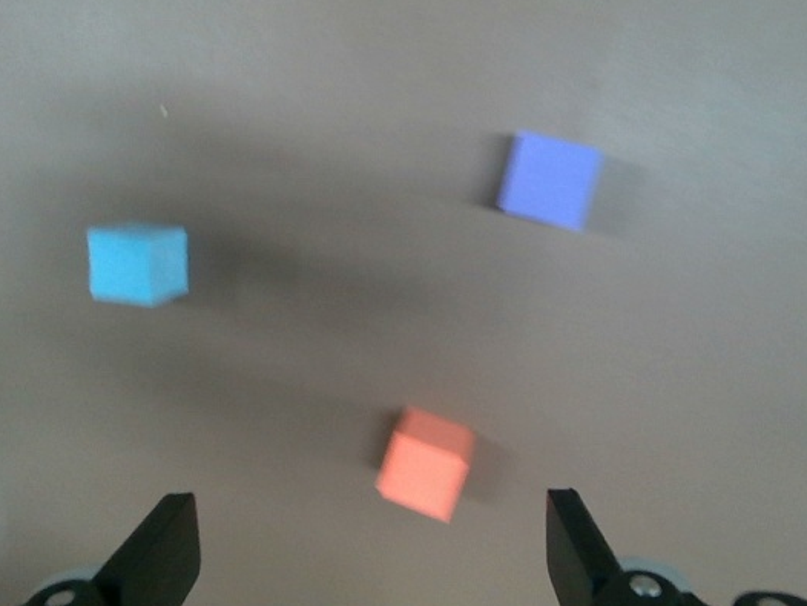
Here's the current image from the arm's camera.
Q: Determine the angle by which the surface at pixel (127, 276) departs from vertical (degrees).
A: 86 degrees
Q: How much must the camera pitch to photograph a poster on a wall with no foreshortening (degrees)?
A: 71 degrees
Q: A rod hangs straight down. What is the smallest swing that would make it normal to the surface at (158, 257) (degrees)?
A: 87 degrees
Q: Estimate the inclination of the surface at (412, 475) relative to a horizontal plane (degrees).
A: 2 degrees
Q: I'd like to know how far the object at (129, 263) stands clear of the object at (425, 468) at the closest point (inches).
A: 9.2 inches
